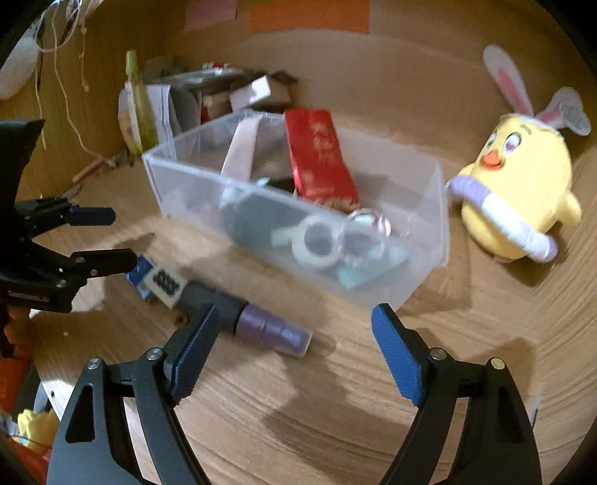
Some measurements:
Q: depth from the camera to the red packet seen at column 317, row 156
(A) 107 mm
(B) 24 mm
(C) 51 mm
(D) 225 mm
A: D
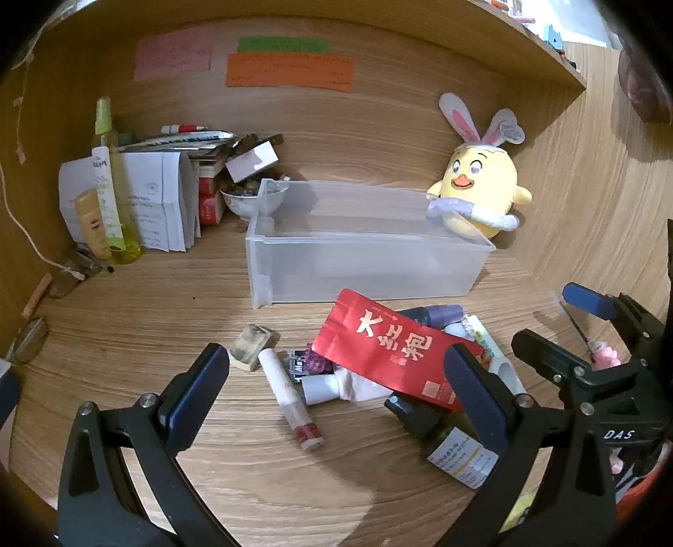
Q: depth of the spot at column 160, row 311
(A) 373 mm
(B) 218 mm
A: B
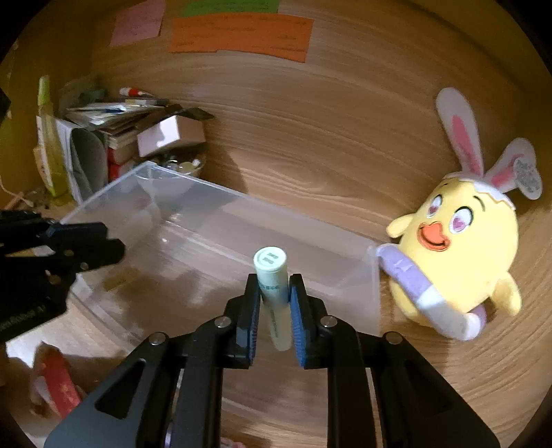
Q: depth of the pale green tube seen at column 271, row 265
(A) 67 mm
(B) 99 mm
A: B
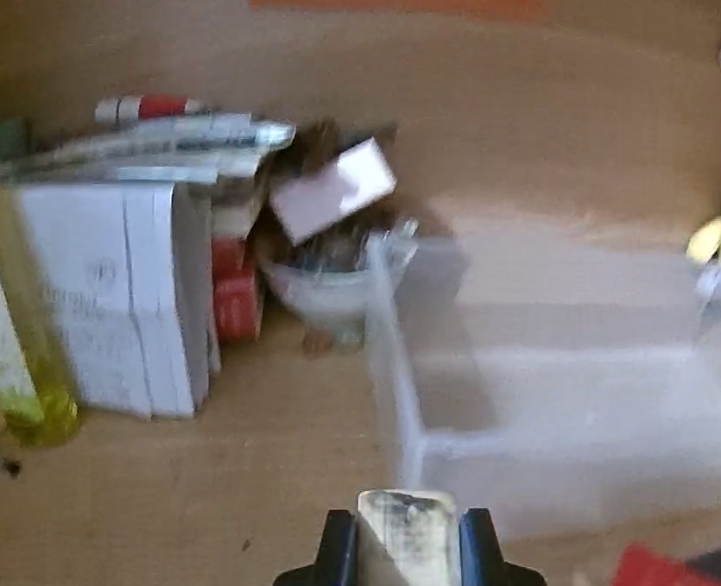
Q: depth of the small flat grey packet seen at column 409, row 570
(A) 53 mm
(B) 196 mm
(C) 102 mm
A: C
